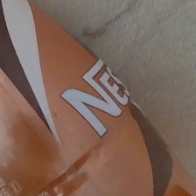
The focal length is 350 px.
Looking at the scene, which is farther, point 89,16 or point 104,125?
point 89,16

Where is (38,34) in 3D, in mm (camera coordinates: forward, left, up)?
(76, 13, 14)

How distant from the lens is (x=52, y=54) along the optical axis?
7.6 cm

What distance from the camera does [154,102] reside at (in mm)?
117

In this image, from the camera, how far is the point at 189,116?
0.117 m

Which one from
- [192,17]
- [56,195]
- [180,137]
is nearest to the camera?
[56,195]

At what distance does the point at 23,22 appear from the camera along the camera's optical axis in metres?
0.076

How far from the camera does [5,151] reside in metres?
0.069

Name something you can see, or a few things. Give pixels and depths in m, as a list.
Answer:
- brown-label bottle [16, 111]: 0.070 m

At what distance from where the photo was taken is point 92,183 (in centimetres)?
7.0

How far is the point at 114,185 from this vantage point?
0.071 meters

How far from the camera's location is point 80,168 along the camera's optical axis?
0.070 meters

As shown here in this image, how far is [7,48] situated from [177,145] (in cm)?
7.5

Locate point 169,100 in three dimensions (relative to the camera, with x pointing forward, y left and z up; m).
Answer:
(0.115, -0.023, 0.000)

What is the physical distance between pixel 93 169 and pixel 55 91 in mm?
17

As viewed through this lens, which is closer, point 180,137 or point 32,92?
point 32,92

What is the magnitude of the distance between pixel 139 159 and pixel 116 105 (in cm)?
1.2

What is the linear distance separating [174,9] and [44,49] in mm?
45
